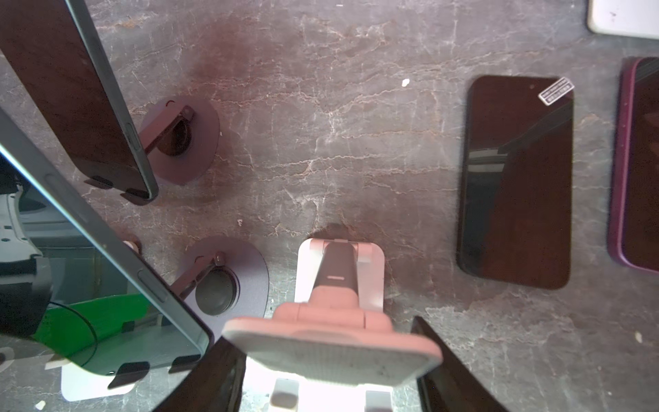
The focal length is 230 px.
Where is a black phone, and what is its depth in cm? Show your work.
Position in the image: (516, 192)
Edge pixels: (512, 282), (519, 76)
Span in pixels = sqrt((519 - 512)^2 + (282 - 76)^2) = 206 px
Real span ≈ 14.7 cm
Distance = focal length * real span / span in pixels = 230 * 14.7 / 206 = 16.4 cm
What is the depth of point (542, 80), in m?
0.18
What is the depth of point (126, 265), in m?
0.09
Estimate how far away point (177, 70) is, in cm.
23.1
